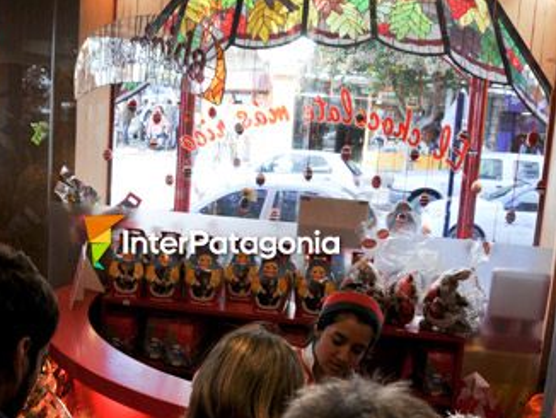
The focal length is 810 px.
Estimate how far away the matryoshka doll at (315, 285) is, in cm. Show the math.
Endpoints: (317, 256), (313, 315)
True size: about 35.9 cm
Apparent size = sqrt((317 - 313)^2 + (315 - 256)^2) = 59 px
Depth = focal length * true size / apparent size = 810 * 35.9 / 59 = 492.9 cm
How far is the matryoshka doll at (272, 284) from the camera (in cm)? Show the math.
Endpoints: (274, 257), (274, 312)
True size: about 33.8 cm
Apparent size = 312 - 257 = 55 px
Depth = focal length * true size / apparent size = 810 * 33.8 / 55 = 497.8 cm
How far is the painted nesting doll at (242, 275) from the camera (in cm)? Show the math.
Endpoints: (241, 253), (236, 302)
True size: about 31.2 cm
Apparent size = sqrt((241 - 236)^2 + (302 - 253)^2) = 49 px
Depth = focal length * true size / apparent size = 810 * 31.2 / 49 = 515.8 cm
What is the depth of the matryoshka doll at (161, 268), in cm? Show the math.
Endpoints: (164, 244), (162, 299)
True size: about 34.9 cm
Apparent size = sqrt((164 - 162)^2 + (299 - 244)^2) = 55 px
Depth = focal length * true size / apparent size = 810 * 34.9 / 55 = 514.0 cm
